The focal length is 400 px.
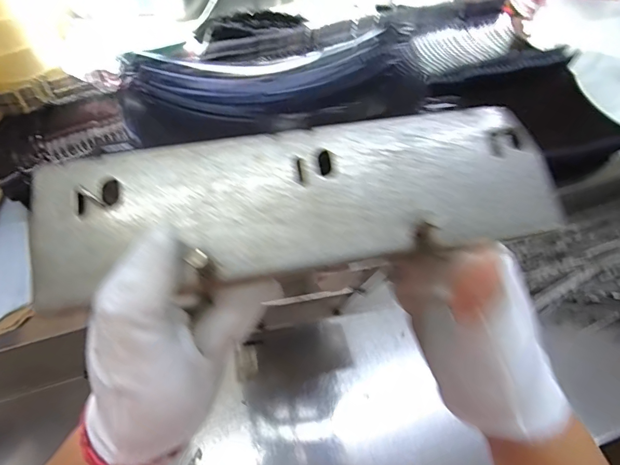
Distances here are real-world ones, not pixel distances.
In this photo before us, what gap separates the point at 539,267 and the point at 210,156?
62.1cm

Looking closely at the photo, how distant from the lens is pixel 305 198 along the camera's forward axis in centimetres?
16.2

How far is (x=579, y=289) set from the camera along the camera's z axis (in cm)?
61.2

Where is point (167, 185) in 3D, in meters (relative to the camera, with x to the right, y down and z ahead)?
(-0.057, -0.019, 0.160)

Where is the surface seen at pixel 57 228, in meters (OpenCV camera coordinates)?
(-0.097, -0.002, 0.154)

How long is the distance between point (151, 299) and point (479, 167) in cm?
14.1

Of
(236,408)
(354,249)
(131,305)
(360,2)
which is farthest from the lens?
(360,2)

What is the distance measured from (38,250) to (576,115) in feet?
2.393

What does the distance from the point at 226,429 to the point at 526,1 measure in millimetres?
960

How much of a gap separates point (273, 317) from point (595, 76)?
653 millimetres

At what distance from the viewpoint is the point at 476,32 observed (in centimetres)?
71.1

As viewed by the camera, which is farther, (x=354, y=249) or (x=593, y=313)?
(x=593, y=313)

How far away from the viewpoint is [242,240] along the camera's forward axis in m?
0.156

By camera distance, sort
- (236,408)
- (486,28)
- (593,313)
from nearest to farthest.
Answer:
(236,408), (593,313), (486,28)

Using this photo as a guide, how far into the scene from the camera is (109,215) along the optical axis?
0.155 meters

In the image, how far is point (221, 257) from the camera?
0.153m

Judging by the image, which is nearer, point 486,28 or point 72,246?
point 72,246

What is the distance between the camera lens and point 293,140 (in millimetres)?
170

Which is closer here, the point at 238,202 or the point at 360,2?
the point at 238,202

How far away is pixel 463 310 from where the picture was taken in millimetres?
136

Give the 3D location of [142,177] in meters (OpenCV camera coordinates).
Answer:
(-0.067, -0.022, 0.160)

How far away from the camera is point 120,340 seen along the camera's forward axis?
0.443ft

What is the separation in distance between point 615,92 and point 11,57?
0.951 metres
